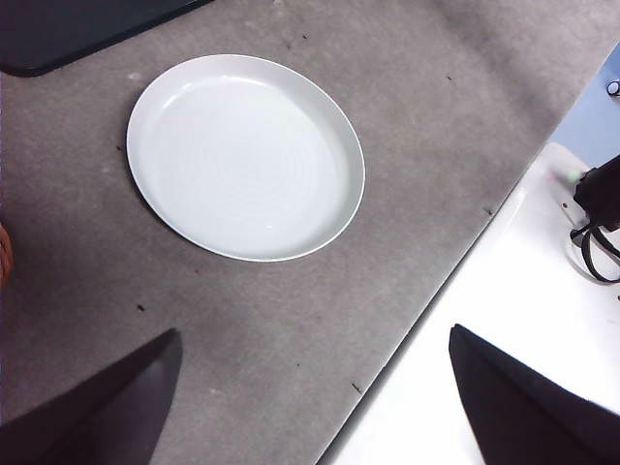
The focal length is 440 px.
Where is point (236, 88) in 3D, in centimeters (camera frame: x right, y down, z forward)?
(-6.9, -12.4, 38.0)

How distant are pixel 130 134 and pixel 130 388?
267mm

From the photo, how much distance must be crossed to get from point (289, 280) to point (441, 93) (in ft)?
0.917

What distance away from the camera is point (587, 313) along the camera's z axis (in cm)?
42.2

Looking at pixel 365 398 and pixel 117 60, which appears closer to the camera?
pixel 365 398

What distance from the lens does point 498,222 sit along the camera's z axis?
1.403 feet

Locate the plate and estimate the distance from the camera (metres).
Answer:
(246, 154), 0.359 metres

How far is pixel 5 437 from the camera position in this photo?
0.073m

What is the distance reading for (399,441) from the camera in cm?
31.3

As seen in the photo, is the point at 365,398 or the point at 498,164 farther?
the point at 498,164

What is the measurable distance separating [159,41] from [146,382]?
0.354m

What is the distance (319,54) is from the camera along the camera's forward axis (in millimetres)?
435

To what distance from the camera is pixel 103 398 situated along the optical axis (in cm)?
8.5

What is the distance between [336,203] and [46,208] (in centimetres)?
20.9

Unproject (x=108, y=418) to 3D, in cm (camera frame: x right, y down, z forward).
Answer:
(-4.1, 3.6, 8.7)

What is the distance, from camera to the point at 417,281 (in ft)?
1.214

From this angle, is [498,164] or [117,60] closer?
[117,60]

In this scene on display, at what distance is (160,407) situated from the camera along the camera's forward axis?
0.108m
